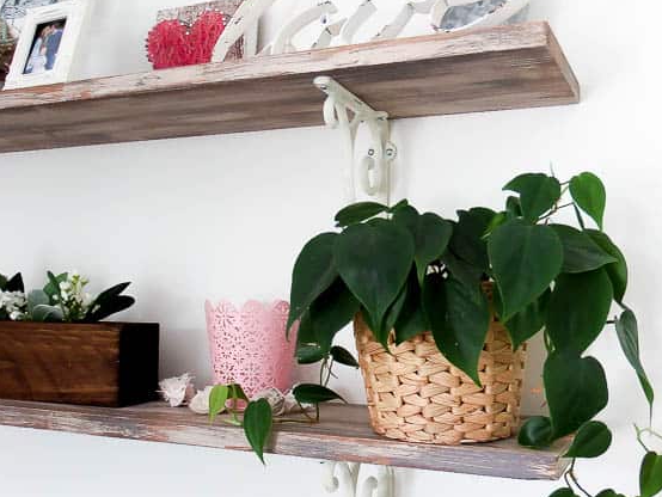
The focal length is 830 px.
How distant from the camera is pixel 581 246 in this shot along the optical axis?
0.68 m

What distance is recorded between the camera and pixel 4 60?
1142 mm

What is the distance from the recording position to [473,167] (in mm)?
962

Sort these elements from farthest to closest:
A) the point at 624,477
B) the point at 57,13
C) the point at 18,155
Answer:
the point at 18,155 > the point at 57,13 > the point at 624,477

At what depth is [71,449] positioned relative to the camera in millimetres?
1176

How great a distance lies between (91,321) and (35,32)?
14.7 inches

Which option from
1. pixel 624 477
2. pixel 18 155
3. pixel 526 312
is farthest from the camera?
pixel 18 155

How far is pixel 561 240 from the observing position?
2.21ft

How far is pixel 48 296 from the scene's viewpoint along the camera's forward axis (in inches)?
40.5

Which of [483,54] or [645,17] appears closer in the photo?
[483,54]

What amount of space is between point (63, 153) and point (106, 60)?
151mm

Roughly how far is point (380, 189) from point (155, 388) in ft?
1.21

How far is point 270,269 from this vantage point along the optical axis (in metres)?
1.05

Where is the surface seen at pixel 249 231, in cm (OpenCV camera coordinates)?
(-11, -2, 107)

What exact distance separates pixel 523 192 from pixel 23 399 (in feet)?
2.11

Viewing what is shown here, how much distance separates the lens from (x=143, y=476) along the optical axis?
112cm

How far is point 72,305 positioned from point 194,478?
11.1 inches

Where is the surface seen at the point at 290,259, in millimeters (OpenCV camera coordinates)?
(-51, 14, 1041)

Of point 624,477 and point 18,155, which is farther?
point 18,155

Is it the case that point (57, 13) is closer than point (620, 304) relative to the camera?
No

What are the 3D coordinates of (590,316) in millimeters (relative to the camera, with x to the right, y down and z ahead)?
(211, 55, 673)

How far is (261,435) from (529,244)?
31cm

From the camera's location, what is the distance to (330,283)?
717mm
